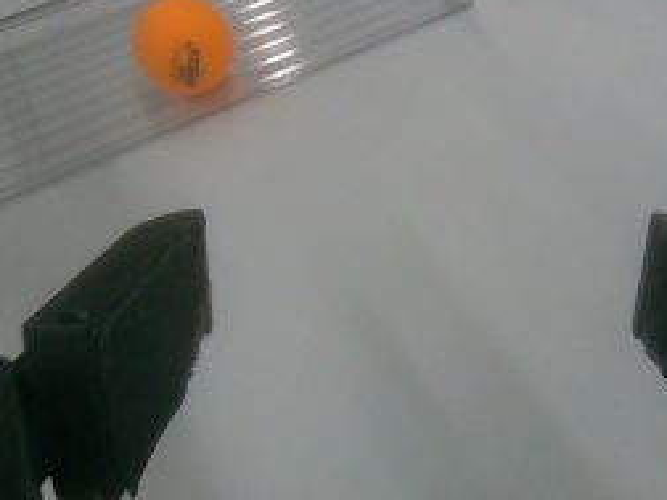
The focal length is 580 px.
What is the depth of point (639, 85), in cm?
25.7
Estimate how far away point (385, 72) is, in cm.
26.4
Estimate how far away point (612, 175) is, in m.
0.230
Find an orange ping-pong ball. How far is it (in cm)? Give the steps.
Position in the image: (181, 30)
Endpoints: (133, 46), (231, 46)
Size in pixels = 231 - 133 = 98 px
True size ≈ 3.9 cm
Depth = focal length * true size / size in pixels = 580 * 3.9 / 98 = 23.1 cm
